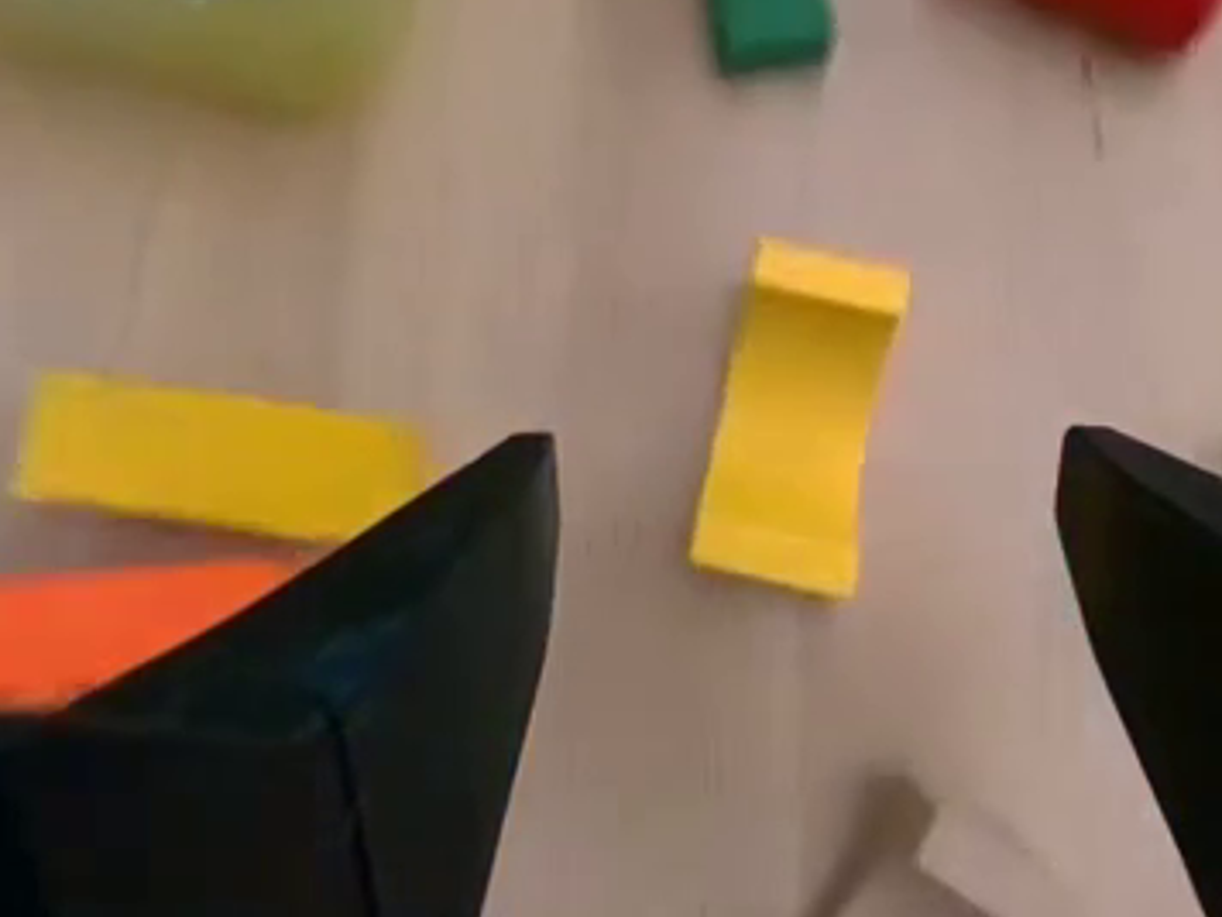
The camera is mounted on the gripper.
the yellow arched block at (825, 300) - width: 2.8 centimetres
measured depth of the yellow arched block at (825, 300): 20.6 centimetres
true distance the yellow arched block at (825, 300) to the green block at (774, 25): 6.6 centimetres
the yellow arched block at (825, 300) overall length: 6.0 centimetres
